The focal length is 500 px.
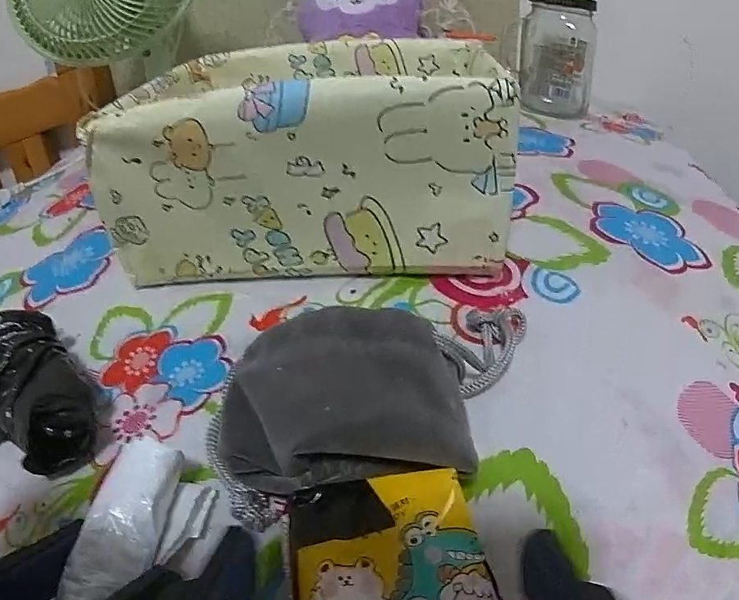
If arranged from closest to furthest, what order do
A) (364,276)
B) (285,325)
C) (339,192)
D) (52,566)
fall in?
(52,566) < (285,325) < (339,192) < (364,276)

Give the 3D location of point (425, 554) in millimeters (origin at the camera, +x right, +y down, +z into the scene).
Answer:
(13, 58, 104)

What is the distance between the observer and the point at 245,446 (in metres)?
0.14

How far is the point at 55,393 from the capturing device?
0.506ft

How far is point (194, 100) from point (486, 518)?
0.630 feet

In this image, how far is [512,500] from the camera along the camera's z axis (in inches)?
5.60

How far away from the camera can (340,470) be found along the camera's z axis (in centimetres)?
12.4

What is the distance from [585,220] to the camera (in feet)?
0.94

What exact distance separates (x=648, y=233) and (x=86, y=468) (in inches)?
12.81

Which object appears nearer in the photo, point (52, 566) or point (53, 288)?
point (52, 566)

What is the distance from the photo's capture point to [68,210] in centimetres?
37.7

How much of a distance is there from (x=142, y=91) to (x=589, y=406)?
27.6 centimetres

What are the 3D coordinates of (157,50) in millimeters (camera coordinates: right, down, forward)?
(-240, -302, 491)

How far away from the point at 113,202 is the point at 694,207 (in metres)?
0.38

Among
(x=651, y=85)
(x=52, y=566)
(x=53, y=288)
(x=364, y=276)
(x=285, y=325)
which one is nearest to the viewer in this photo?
(x=52, y=566)

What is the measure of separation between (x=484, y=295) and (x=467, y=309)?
1.4 cm

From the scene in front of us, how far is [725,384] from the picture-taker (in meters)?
0.17

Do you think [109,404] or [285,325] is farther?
[109,404]

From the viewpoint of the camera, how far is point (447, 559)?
0.10m

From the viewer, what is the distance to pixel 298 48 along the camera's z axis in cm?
30.8

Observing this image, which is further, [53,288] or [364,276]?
[53,288]

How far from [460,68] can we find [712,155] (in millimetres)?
530

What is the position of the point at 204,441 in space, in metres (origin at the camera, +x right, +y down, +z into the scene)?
(-0.060, 0.049, 0.168)
